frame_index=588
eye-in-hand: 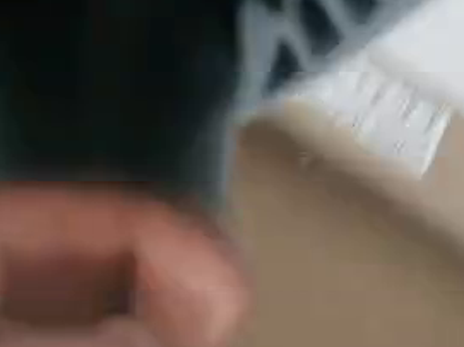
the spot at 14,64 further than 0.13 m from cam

No.

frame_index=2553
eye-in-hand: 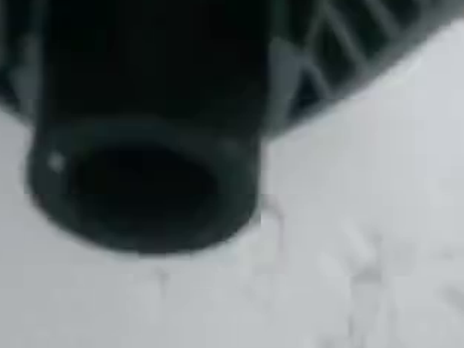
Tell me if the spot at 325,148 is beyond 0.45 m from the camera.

No.

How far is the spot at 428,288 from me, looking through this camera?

0.211 m.

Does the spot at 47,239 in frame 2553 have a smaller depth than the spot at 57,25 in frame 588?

No.

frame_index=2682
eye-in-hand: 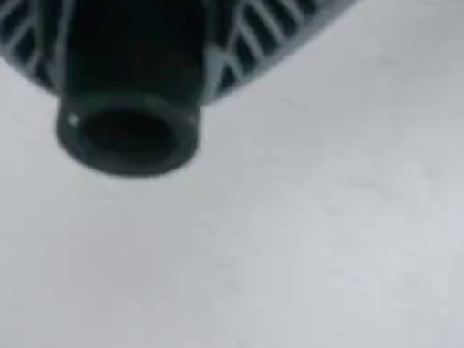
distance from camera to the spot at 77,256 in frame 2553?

0.227 m.

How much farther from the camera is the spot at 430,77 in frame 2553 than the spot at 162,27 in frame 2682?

0.139 m.

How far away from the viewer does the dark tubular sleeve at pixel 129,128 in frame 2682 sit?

0.062 m.

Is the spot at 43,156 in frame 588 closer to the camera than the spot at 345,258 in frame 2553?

Yes.

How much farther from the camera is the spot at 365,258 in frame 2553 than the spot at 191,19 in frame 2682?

0.152 m.

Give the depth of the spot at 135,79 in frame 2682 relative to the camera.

0.053 m.

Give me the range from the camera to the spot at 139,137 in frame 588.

0.082 m.

